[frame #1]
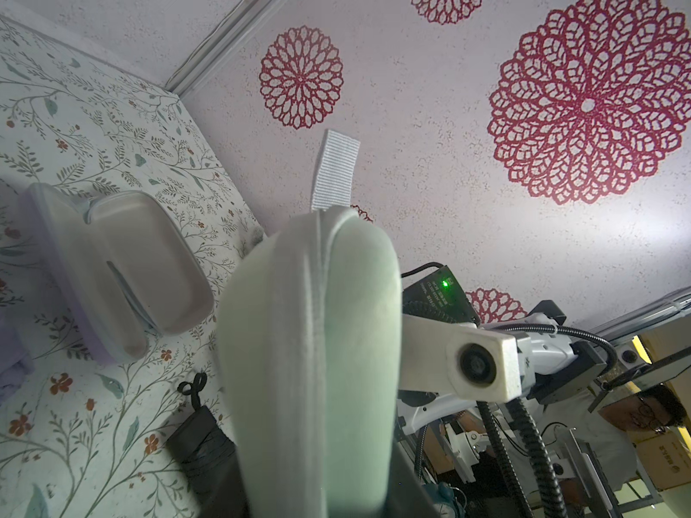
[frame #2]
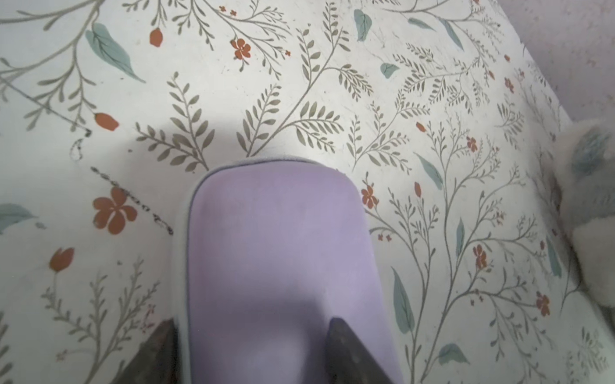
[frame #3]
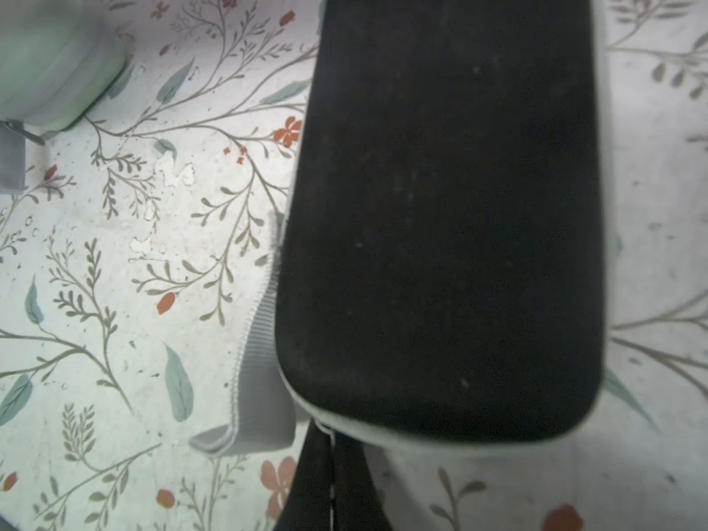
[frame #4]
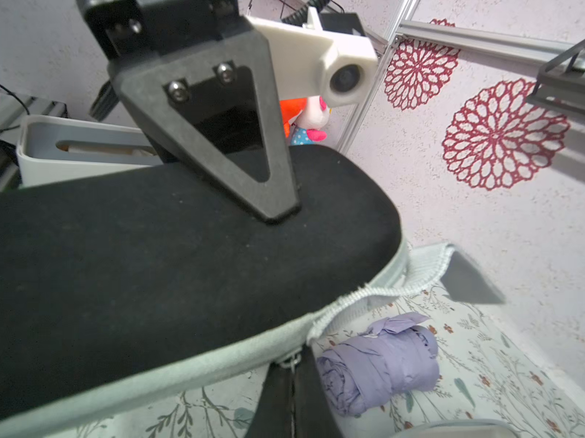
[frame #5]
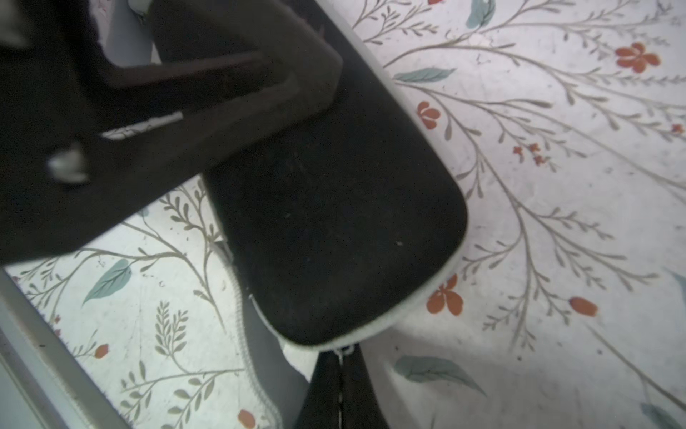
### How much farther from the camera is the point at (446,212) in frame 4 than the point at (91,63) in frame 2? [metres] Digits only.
0.474

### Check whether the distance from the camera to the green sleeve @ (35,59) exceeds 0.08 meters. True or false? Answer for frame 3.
True

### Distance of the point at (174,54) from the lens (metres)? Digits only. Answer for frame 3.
0.168

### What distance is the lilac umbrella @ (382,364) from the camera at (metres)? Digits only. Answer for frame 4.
0.247

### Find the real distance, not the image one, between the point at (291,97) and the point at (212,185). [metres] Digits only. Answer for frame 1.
0.284

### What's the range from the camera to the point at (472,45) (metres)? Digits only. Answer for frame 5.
0.119

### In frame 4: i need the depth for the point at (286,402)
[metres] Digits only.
0.067

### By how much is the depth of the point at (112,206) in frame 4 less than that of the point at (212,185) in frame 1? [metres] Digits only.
0.511

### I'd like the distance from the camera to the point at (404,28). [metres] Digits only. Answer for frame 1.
0.643

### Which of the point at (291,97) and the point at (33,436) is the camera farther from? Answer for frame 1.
point at (291,97)

